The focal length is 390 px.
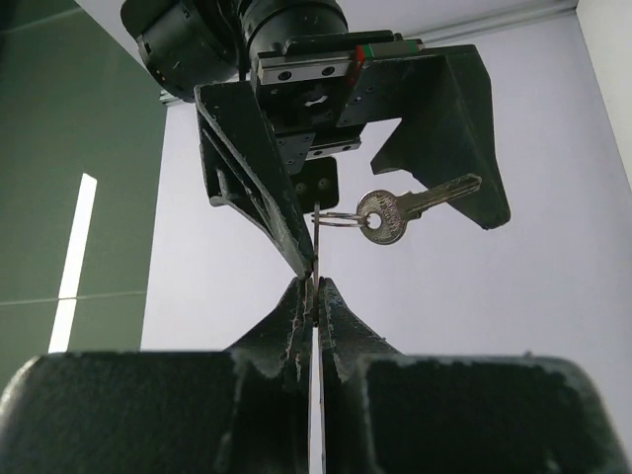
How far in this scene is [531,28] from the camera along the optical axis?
770 mm

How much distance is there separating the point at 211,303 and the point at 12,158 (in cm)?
93.0

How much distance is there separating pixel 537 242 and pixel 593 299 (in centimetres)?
11.9

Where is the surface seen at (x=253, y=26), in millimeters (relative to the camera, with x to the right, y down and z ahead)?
(-33, -112, 201)

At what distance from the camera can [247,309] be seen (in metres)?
0.783

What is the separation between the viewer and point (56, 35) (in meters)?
1.331

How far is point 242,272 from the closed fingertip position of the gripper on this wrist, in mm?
681

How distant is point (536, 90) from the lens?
0.728m

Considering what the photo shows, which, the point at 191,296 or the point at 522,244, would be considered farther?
the point at 191,296

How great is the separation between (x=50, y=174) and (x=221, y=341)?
0.795 meters

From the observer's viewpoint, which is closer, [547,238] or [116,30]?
[547,238]

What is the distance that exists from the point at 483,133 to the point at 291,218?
9.3 centimetres

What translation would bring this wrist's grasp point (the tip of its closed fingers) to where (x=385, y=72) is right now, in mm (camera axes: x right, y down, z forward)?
(31, -93, 23)

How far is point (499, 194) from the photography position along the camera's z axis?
158mm

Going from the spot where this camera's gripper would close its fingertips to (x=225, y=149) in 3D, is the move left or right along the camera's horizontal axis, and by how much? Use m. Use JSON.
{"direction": "left", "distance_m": 0.039}

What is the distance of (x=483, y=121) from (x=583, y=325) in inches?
22.61

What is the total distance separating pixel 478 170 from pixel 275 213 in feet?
0.290

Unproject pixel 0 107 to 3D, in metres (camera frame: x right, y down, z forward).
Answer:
(-1.082, -0.459, 1.313)

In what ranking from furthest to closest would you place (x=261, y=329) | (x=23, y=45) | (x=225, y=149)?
(x=23, y=45) → (x=225, y=149) → (x=261, y=329)

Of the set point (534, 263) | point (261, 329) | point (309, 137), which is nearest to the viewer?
point (261, 329)

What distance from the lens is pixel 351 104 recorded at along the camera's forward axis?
7.45 inches

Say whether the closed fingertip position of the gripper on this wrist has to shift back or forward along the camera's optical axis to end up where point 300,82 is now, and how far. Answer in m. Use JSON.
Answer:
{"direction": "forward", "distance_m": 0.033}

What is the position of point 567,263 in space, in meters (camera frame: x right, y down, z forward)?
(0.409, 0.036, 0.625)

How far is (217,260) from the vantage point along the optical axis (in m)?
0.840

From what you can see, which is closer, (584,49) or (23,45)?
(584,49)

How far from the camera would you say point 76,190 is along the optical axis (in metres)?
1.075

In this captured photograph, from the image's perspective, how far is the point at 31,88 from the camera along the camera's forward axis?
1288mm
